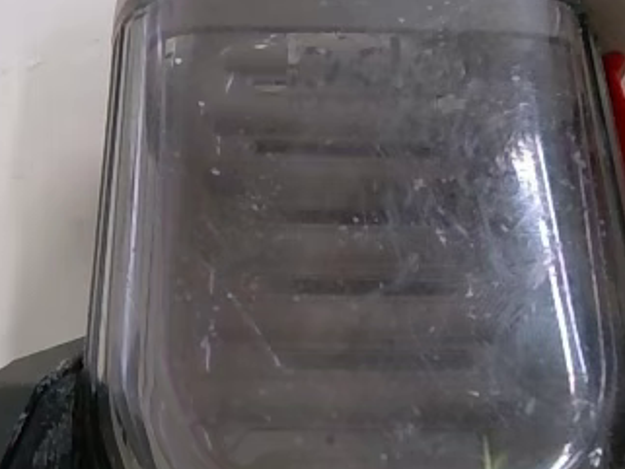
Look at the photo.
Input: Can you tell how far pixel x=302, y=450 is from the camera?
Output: approx. 75 mm
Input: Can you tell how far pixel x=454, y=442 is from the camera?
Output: approx. 76 mm
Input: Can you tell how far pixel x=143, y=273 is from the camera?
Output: approx. 83 mm
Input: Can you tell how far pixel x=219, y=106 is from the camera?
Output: approx. 90 mm
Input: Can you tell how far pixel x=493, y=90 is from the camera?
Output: approx. 93 mm
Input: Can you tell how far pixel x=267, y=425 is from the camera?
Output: approx. 76 mm
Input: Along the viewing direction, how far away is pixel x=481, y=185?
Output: approx. 87 mm
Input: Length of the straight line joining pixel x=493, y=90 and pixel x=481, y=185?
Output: approx. 13 mm
